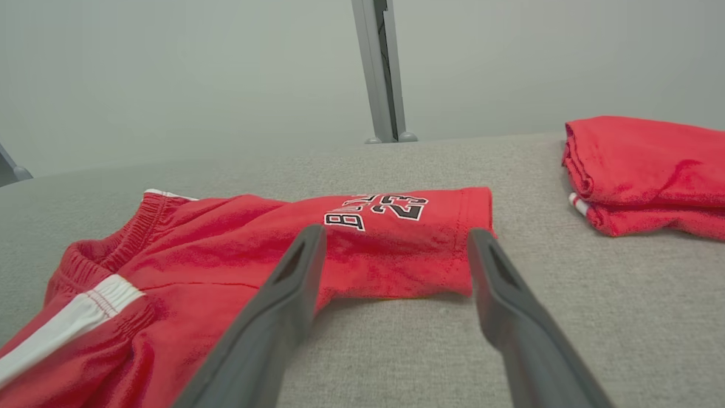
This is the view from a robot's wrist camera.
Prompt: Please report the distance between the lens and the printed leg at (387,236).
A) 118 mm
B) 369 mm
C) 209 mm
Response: C

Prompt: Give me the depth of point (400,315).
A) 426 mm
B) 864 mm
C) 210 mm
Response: C

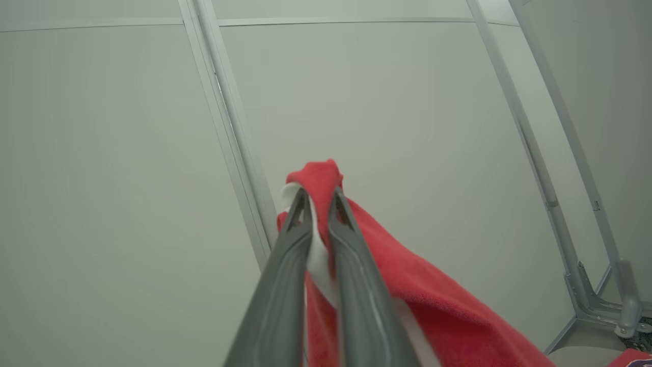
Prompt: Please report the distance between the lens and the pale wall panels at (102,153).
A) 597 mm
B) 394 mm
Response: B

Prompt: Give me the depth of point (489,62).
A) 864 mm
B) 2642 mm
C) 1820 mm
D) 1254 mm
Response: A

